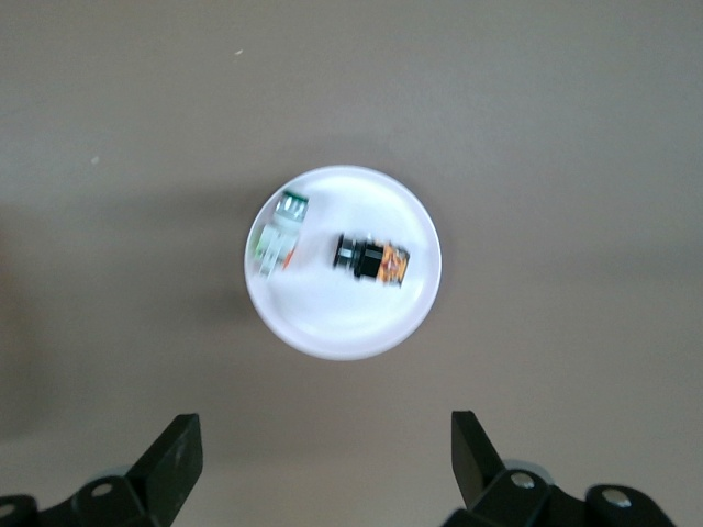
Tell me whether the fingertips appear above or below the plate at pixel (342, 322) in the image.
below

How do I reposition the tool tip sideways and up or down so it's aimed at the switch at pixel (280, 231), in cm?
5.2 to the left, then 6.5 up

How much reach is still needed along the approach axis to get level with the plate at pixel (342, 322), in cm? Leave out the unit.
26.5

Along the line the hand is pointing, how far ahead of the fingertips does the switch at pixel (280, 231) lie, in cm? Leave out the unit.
22.0

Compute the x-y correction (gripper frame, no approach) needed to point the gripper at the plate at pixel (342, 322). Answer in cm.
0.1 to the right, then 2.9 down

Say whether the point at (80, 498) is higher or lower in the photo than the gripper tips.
lower

